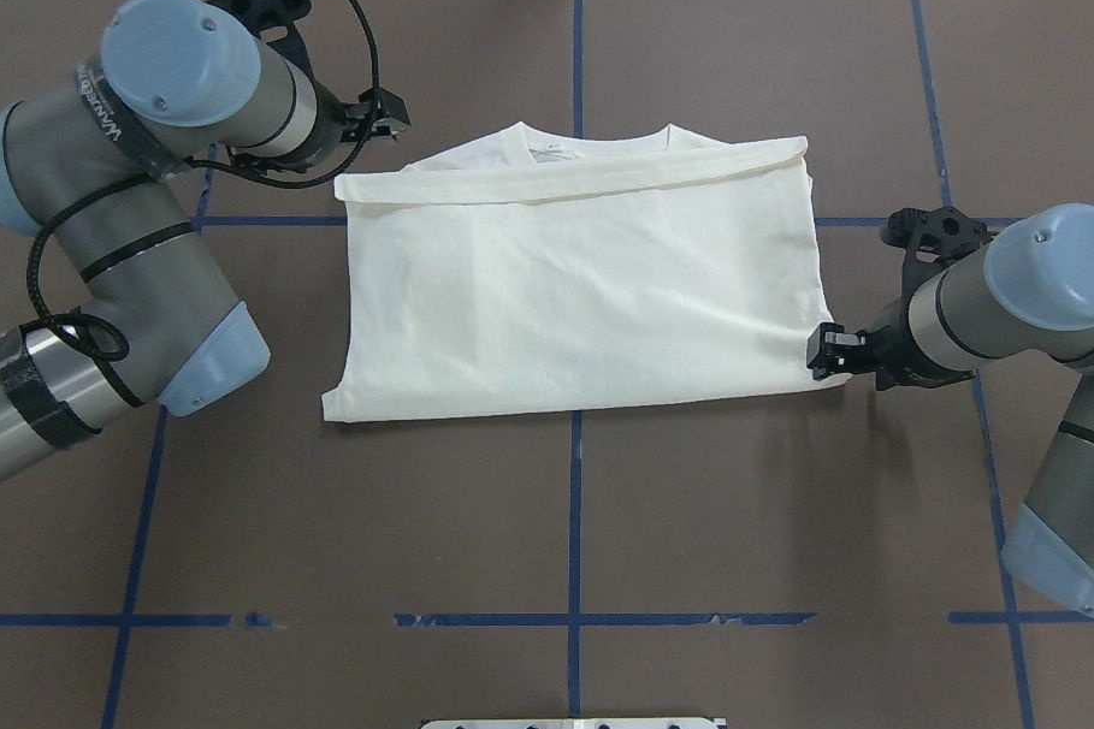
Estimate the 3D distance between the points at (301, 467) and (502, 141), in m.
0.40
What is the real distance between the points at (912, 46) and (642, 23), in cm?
31.7
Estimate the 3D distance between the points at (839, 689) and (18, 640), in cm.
72.2
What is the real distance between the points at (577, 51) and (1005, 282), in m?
0.61
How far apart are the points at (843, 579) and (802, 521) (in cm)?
6.2
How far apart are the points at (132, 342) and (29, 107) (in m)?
0.15
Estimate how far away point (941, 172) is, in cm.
92.8
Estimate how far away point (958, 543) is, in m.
0.79
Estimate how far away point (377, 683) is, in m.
0.74
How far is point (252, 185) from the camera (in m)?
0.91
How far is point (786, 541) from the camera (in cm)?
78.7
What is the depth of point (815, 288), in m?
0.86
